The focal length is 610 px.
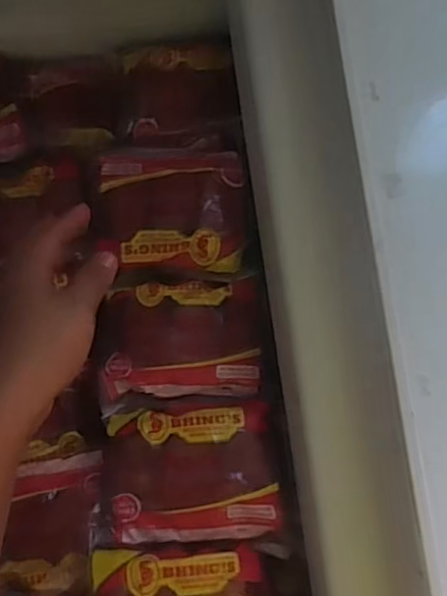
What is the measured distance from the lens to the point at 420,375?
36.3 cm

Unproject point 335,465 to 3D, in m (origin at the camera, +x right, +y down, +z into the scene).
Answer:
(0.074, 0.112, 0.410)

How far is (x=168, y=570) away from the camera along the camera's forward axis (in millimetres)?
411

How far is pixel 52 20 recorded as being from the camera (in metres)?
0.605

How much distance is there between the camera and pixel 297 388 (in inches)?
16.59

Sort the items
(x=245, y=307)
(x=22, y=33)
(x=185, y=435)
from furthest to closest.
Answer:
(x=22, y=33) → (x=245, y=307) → (x=185, y=435)

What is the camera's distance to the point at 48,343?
334 mm

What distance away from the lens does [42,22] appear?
605mm

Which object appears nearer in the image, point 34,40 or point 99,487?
point 99,487

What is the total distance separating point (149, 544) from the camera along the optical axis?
0.430 m

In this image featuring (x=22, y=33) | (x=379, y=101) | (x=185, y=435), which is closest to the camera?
(x=379, y=101)

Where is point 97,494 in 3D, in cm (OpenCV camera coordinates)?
(-9.7, 15.1, 45.1)

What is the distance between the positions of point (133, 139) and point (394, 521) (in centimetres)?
36.0

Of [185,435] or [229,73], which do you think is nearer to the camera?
[185,435]

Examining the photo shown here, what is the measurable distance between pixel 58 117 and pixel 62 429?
0.264m

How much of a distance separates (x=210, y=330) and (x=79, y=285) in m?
0.141

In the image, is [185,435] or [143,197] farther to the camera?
[143,197]

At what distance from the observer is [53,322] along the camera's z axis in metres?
0.338

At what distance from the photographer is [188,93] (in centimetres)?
52.6

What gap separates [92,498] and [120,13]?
44.8cm

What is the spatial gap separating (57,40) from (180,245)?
0.287m

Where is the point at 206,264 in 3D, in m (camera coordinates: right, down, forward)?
(-0.014, -0.025, 0.481)

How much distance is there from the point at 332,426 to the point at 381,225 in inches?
5.30
